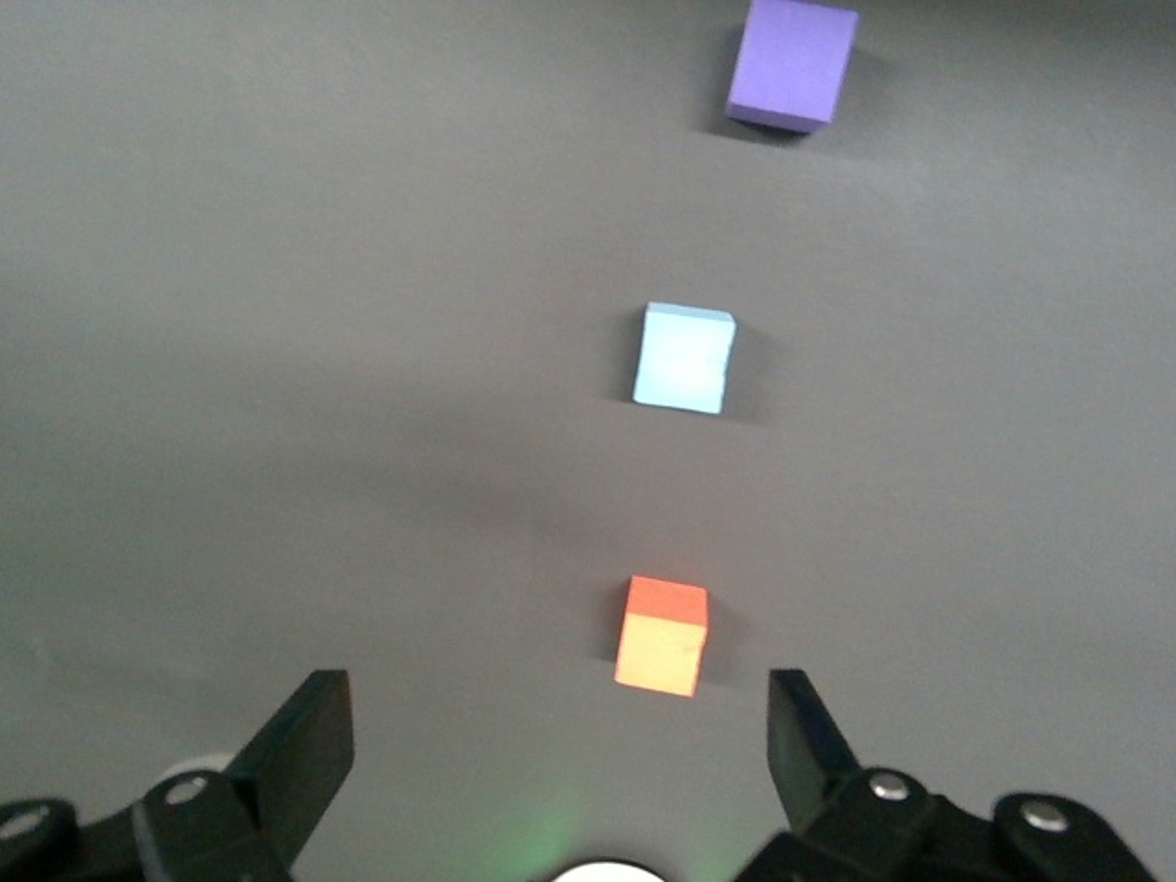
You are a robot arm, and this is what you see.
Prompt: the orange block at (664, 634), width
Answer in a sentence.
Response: The real-world width of the orange block at (664, 634) is close to 5.9 centimeters.

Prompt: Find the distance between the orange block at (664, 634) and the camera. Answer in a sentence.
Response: The distance from the camera to the orange block at (664, 634) is 53.5 centimeters.

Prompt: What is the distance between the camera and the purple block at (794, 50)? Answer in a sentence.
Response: The camera is separated from the purple block at (794, 50) by 42.2 centimeters.

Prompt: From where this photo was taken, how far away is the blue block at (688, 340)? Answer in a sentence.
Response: Seen from the camera, the blue block at (688, 340) lies at a depth of 47.1 centimeters.

